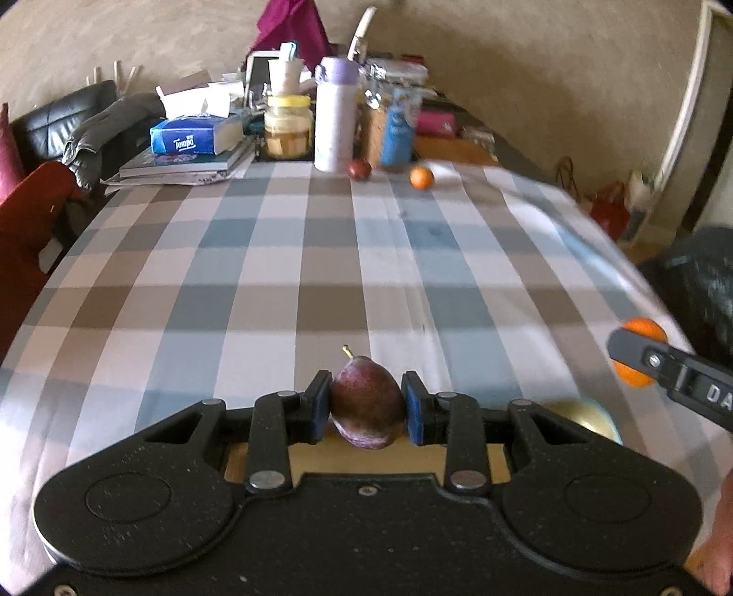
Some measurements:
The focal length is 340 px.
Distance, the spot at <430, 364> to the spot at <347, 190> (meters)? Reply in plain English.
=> The distance from the spot at <430, 364> to the spot at <347, 190> is 0.310 m.
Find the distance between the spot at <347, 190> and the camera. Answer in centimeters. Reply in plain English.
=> The spot at <347, 190> sits 48.9 cm from the camera.
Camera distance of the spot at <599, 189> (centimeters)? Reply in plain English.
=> The camera sees the spot at <599, 189> at a depth of 180.1 cm.
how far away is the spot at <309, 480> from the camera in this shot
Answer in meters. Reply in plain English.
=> The camera sees the spot at <309, 480> at a depth of 0.060 m.
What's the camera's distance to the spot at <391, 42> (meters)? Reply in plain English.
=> From the lens, the spot at <391, 42> is about 1.234 m away.
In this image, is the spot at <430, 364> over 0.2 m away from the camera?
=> Yep.
